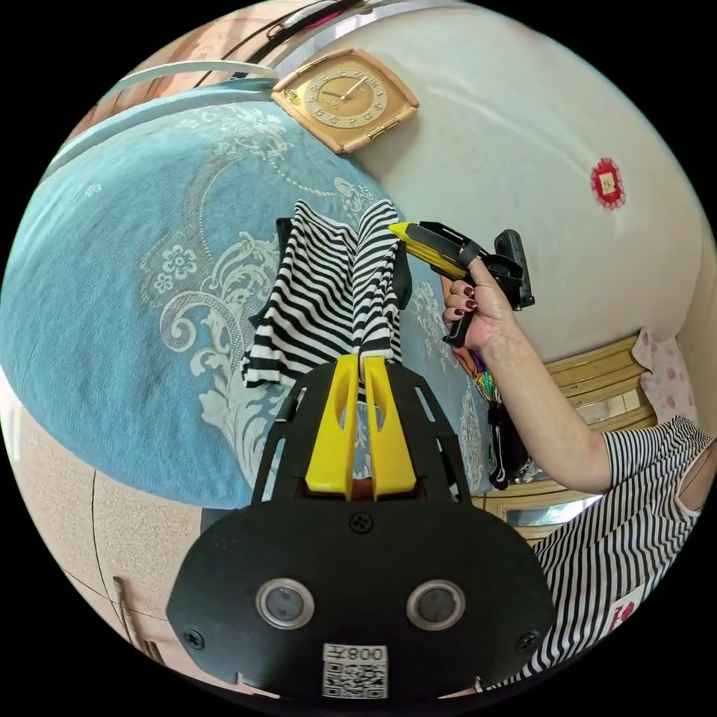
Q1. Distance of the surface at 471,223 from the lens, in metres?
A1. Around 0.936 metres

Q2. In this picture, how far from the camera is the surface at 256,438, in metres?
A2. Around 0.223 metres

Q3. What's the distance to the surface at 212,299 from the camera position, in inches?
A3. Around 8.6 inches

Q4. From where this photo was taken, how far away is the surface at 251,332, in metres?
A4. Around 0.253 metres

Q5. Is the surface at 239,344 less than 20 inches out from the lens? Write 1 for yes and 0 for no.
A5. 1

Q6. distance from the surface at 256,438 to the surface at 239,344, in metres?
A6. Around 0.117 metres

